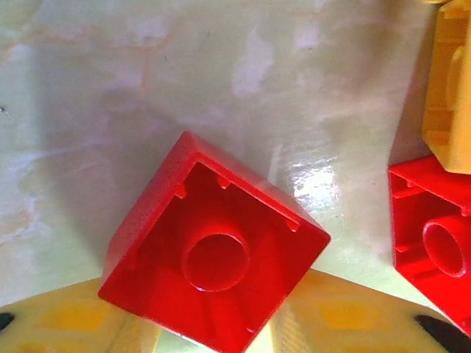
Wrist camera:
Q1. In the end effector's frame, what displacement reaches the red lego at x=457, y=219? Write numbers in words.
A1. Five centimetres right, two centimetres up and one centimetre back

